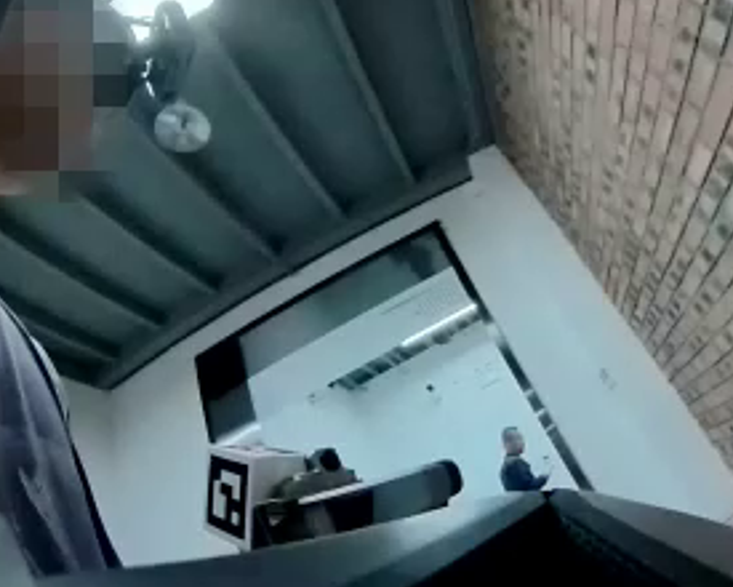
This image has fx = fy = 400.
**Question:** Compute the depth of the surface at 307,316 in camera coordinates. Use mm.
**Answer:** Depth: 2616 mm.

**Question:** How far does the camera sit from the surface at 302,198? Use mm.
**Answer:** The surface at 302,198 sits about 2355 mm away.

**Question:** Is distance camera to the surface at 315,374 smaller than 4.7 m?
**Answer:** yes

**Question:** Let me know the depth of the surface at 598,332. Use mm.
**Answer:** Maybe 1479 mm.

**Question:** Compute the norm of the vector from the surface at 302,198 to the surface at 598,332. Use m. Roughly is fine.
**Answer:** My estimate is 1.72 m.

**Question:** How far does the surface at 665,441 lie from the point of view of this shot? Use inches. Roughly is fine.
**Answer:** Around 46 in.

